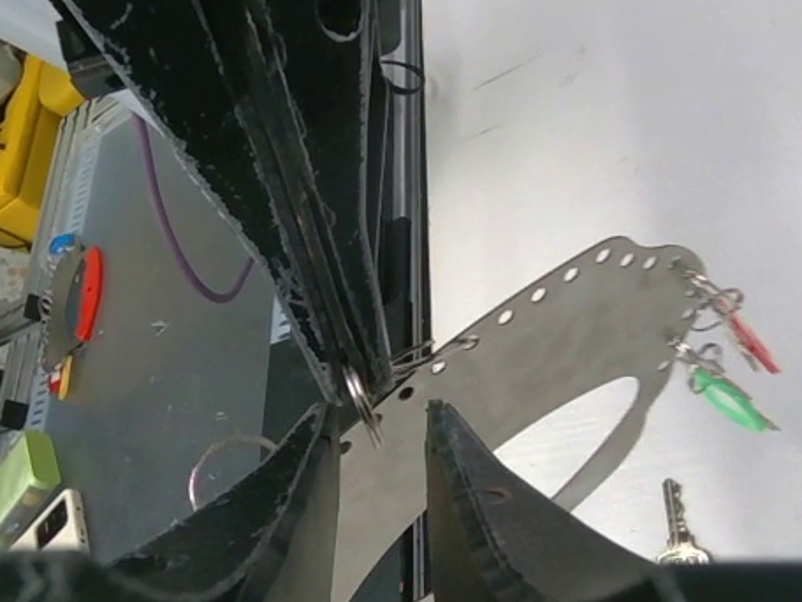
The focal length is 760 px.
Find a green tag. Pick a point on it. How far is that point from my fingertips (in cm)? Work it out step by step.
Where the fingertips would meet: pixel (381, 419), depth ≈ 14.9 cm
Green tag: pixel (725, 396), depth ≈ 35.8 cm
Ahead = object depth - fingertip depth = 35.8 - 14.9 = 20.9 cm
Right of the fingertips ≈ 16.1 cm
Down from the fingertips ≈ 1.5 cm
Total distance = √(ahead² + right² + down²) = √(20.9² + 16.1² + 1.5²) = 26.4 cm
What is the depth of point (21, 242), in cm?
240.1
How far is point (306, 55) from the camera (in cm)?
12.4
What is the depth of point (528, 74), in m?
0.506
